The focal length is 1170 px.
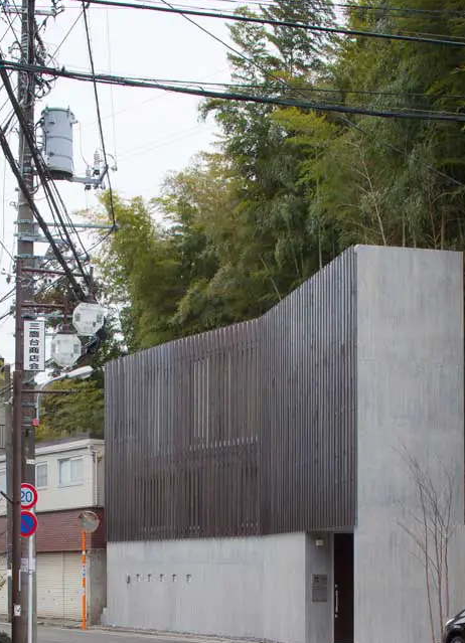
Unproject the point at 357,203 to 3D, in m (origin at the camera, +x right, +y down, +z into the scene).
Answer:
(2.95, -2.77, 27.70)

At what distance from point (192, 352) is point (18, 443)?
15570 millimetres

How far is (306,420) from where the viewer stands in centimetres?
2566

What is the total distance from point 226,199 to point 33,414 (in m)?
16.7

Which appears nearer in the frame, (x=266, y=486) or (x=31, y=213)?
(x=31, y=213)

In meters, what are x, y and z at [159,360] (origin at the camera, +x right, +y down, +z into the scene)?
(-2.19, 1.18, 35.31)

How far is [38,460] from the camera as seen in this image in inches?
1833

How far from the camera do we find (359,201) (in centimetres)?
2745

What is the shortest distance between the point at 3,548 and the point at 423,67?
31.6m

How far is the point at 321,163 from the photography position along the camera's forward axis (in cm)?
2699

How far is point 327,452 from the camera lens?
2420 centimetres

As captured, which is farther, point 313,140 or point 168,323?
point 168,323

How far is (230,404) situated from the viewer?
101 feet

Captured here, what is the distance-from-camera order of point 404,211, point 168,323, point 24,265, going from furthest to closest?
point 168,323 > point 404,211 > point 24,265

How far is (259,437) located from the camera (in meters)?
29.0

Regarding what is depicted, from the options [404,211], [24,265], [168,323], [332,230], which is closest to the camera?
[24,265]

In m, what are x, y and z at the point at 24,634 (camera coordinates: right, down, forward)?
(-4.05, 6.10, 22.84)

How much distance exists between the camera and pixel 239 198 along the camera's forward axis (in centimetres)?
3551

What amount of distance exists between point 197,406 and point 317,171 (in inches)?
338

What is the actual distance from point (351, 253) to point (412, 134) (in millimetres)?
3136

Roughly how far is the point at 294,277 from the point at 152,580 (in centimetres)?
1010

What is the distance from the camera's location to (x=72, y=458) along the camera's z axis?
4362cm

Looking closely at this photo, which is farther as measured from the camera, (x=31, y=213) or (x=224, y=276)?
(x=224, y=276)
